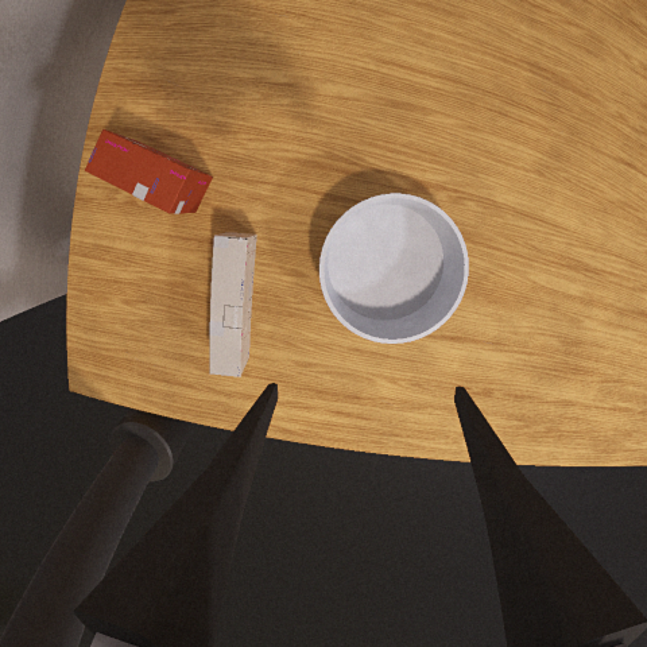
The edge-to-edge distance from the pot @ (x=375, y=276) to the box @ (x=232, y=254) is 6.7 centimetres.
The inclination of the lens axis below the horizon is 74°.
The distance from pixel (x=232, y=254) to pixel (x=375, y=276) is 14.9 centimetres.
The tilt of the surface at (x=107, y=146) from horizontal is 0°.
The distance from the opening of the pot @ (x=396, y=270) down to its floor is 5.3 centimetres.
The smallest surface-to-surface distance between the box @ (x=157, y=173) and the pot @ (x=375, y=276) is 13.2 centimetres.
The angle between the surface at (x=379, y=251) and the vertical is 90°.
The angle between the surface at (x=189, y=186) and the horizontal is 89°.
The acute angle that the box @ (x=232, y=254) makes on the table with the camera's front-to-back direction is 8°.
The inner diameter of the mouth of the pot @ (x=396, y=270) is 13.1 centimetres.
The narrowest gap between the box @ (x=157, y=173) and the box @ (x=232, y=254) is 4.1 centimetres.
